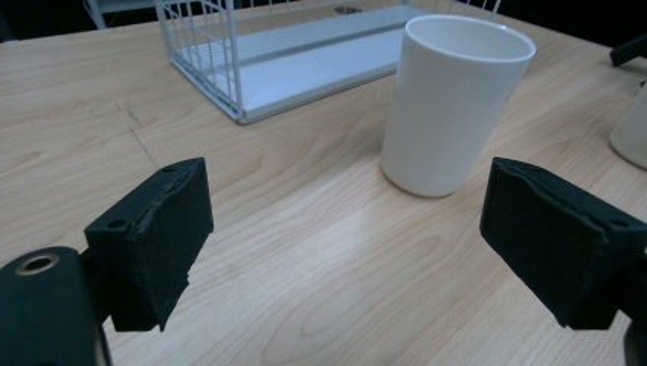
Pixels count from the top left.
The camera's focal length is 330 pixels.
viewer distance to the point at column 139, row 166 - 23.7 centimetres
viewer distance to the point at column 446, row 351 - 15.9 centimetres
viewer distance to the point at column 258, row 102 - 28.7 centimetres
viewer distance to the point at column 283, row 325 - 16.3 centimetres
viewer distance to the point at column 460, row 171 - 22.1 centimetres
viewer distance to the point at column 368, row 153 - 26.8 centimetres
